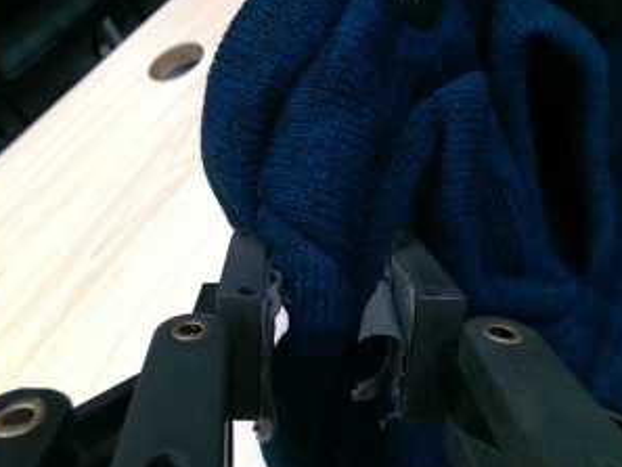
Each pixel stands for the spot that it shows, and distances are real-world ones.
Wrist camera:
The spot at pixel (5, 21) from the spot at pixel (449, 112), distance?
138.2 cm
Range to the spot at pixel (352, 30)?
10.7 cm
Estimate the true distance between the spot at pixel (55, 331) and the spot at pixel (105, 183).
11.1 cm
24 cm: is the spot at pixel (449, 112) farther than that from the camera? Yes or no?
no
